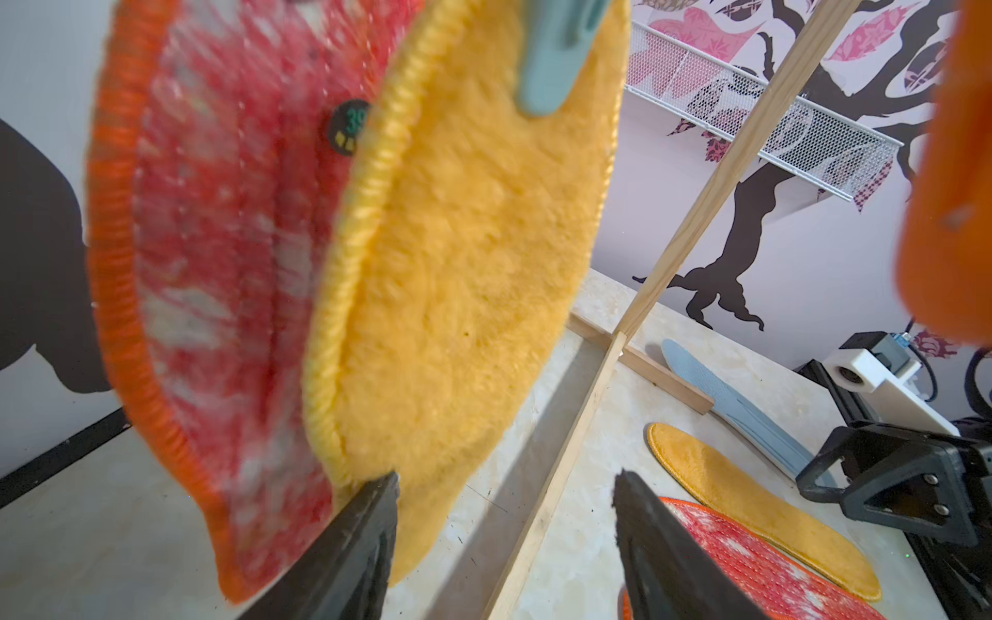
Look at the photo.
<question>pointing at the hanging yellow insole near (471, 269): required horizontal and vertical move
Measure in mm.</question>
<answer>8 mm to the left and 53 mm up</answer>
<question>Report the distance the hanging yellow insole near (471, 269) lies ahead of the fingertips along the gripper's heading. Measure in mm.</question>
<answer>23 mm</answer>
